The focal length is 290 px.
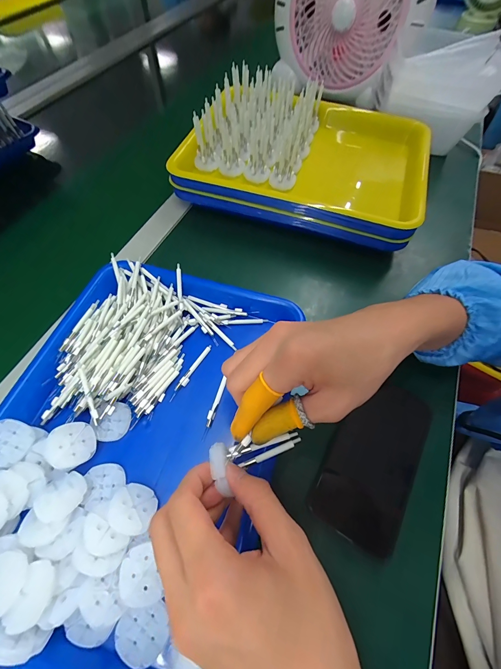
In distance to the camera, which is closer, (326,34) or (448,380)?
(448,380)

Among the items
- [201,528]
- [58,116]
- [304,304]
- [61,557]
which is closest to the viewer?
[201,528]

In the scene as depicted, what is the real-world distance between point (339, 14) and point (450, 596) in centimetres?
78.3

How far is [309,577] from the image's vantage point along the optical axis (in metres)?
0.157

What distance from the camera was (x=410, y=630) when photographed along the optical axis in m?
0.229

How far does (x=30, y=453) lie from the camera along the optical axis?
9.51 inches

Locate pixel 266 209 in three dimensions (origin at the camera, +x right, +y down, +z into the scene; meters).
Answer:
(0.022, -0.164, 0.374)

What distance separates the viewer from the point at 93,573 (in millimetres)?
198

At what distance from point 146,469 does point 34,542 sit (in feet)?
0.277

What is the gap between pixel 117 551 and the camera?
0.207 meters

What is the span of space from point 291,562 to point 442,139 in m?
0.569

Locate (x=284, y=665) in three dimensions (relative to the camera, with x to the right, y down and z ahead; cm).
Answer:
(1.5, 14.8, 12.7)

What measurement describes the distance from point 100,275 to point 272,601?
1.077 feet

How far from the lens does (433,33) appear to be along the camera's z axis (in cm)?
37.0

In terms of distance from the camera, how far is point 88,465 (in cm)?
24.5

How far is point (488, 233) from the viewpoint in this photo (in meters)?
0.657

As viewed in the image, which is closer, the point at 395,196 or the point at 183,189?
the point at 183,189

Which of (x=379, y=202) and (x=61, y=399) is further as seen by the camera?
(x=379, y=202)

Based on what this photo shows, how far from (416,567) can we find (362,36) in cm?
69.0

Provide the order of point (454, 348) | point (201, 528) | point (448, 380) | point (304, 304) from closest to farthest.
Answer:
point (201, 528)
point (454, 348)
point (448, 380)
point (304, 304)

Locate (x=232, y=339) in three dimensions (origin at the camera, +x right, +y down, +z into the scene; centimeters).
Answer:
(-2.0, 0.6, 31.7)

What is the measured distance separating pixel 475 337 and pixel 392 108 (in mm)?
386

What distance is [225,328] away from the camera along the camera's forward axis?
1.056 feet
